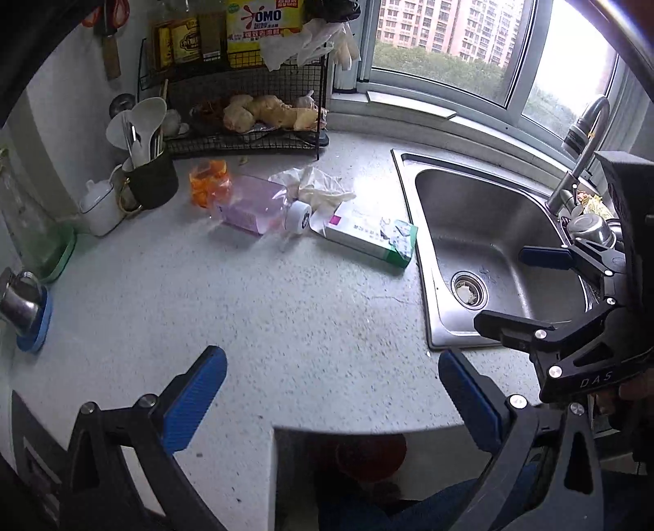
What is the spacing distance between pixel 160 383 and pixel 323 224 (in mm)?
272

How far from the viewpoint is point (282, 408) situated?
0.665 ft

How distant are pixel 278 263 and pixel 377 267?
0.119 meters

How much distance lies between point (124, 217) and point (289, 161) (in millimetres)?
325

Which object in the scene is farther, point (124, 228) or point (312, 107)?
point (312, 107)

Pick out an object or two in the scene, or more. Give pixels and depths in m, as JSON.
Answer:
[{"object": "speckled countertop", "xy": [286, 327], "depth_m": 0.248}]

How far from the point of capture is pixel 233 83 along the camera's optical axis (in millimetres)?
370

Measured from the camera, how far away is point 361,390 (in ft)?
0.714

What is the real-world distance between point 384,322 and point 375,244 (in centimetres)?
9.1

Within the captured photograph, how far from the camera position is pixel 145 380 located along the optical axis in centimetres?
19.4

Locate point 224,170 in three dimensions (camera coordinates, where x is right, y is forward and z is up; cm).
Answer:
(-15.2, 30.8, 14.7)

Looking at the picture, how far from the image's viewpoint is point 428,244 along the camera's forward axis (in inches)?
13.05

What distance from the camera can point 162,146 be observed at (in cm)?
30.1

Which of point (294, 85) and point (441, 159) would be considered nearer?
point (294, 85)

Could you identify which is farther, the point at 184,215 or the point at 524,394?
the point at 184,215

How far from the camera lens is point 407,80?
46.8 cm

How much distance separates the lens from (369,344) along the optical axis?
244mm

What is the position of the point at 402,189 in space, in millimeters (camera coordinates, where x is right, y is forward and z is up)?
(122, 395, 144)
